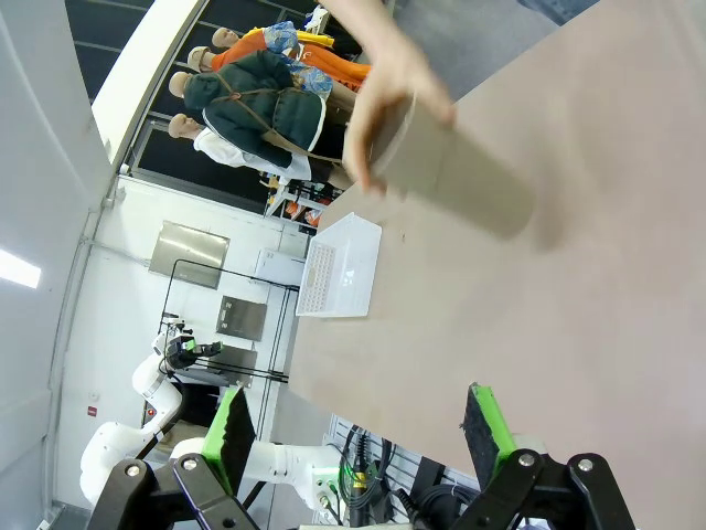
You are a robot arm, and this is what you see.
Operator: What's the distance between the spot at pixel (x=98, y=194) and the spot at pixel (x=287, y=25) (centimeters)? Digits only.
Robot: 286
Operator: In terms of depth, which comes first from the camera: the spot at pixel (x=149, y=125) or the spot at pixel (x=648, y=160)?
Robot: spot at pixel (x=648, y=160)
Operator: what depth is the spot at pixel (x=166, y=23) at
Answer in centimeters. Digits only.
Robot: 381
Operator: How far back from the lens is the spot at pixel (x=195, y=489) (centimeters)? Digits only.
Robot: 8
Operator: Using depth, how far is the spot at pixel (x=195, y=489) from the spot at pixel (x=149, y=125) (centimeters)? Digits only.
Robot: 503
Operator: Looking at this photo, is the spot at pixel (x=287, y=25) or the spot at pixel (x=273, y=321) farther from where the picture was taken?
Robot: spot at pixel (x=273, y=321)
